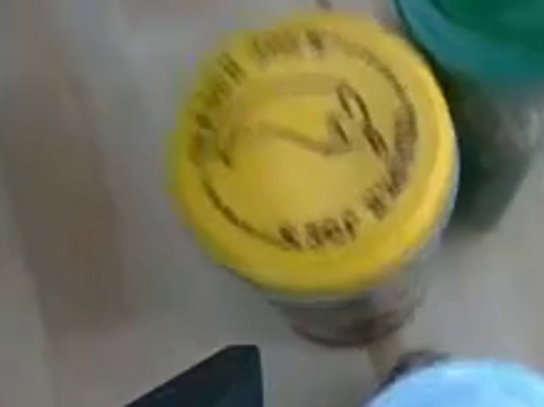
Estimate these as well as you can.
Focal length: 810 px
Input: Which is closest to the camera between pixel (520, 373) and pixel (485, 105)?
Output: Pixel (520, 373)
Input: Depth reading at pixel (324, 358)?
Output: 234 mm
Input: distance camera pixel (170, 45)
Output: 267 mm
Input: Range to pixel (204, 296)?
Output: 244 mm
